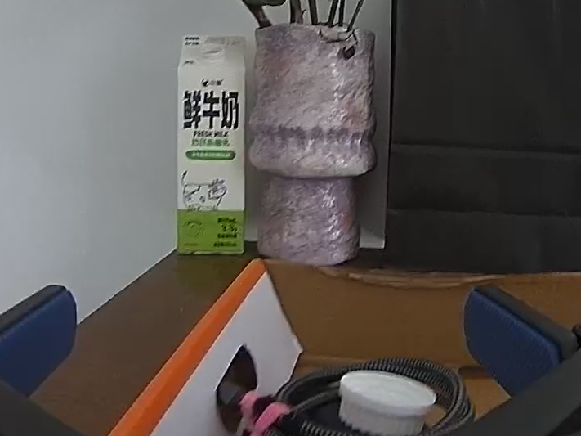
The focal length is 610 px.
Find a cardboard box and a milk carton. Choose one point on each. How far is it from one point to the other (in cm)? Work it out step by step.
Cardboard box: at (440, 301), depth ≈ 36.4 cm
Milk carton: at (212, 158), depth ≈ 64.0 cm
Difference across the image ≈ 18.7 cm
Depth difference = 64.0 - 36.4 = 27.6 cm
Straight-line distance = √(difference across the image² + depth difference²) = √(18.7² + 27.6²) = 33.3 cm
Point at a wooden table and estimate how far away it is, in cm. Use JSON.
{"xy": [154, 305], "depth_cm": 48.9}
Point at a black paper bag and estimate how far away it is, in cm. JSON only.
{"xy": [514, 117], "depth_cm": 56.6}
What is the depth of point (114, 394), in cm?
33.7
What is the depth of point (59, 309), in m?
0.131
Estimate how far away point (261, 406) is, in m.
0.232
